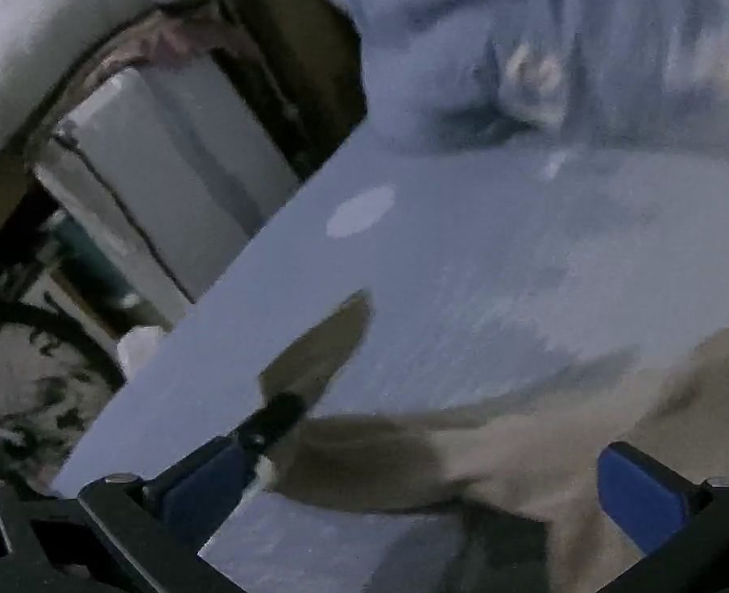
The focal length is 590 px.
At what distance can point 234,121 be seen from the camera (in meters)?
1.081

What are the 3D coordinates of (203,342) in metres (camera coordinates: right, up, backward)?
(-0.186, -0.053, -0.680)

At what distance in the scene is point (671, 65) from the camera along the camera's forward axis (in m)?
0.408

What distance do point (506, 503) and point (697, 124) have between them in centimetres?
33.4

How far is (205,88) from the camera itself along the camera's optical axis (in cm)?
103.0

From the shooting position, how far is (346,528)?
1.256ft

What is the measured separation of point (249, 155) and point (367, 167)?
0.402m

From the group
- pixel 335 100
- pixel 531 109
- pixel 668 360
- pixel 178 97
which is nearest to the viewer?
pixel 668 360

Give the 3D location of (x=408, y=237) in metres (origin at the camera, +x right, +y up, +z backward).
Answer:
(0.044, 0.059, -0.599)

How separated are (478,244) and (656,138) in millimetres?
185

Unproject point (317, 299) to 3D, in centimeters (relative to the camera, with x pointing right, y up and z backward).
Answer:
(-4.7, -0.3, -60.8)

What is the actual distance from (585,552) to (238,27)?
109.0 cm

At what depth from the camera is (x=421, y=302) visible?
513 millimetres

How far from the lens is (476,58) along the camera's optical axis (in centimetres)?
55.3

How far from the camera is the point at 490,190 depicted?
0.583m

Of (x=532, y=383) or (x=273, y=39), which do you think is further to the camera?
(x=273, y=39)

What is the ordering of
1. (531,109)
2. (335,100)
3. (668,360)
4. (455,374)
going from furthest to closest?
(335,100)
(531,109)
(455,374)
(668,360)

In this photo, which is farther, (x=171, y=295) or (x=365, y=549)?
(x=171, y=295)

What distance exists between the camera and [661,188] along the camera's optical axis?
1.469 feet

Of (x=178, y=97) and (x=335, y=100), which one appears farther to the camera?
(x=335, y=100)

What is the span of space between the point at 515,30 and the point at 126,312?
1.218m

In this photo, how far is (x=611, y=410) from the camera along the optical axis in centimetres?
28.5

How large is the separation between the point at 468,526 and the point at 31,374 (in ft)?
4.150
